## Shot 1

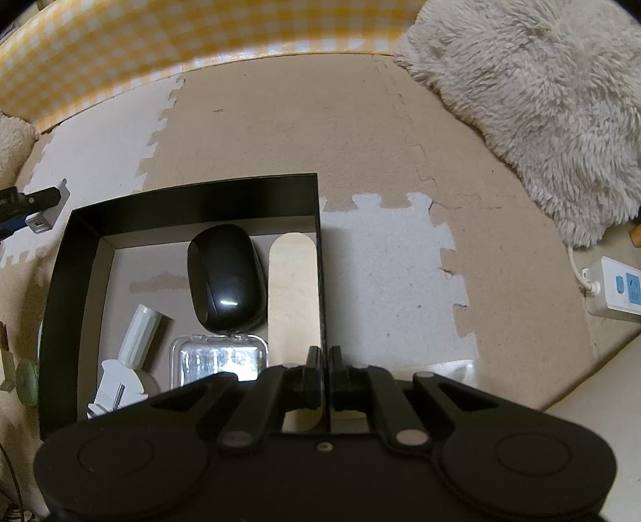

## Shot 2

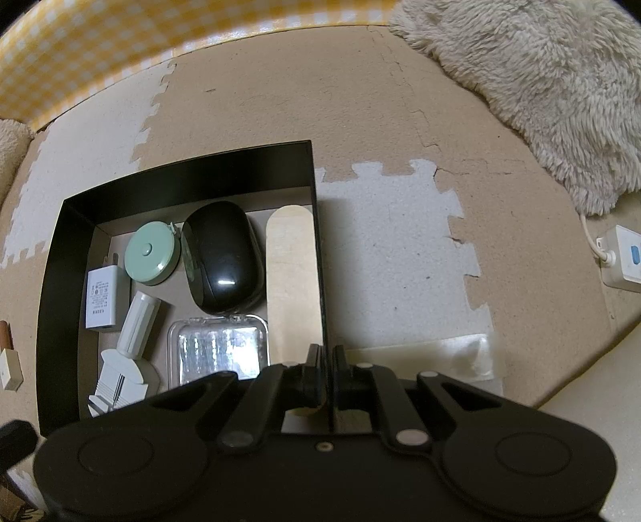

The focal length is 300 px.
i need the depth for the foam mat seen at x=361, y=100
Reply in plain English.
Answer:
I'd say 25.4 cm.
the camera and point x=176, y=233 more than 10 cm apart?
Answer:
yes
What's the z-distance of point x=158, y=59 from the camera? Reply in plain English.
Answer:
Approximately 31.0 cm.
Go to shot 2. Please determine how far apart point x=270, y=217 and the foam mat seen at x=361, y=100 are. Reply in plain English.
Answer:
I get 16.0 cm.
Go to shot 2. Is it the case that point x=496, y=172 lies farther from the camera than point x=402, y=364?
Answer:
yes
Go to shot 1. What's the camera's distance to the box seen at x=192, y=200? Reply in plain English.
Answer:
It's about 18.4 cm away.
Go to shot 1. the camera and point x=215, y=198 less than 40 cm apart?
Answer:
yes
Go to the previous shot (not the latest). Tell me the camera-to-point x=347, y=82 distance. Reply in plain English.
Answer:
31.5 cm, roughly.
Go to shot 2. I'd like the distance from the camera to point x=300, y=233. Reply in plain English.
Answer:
Maybe 19.3 cm.
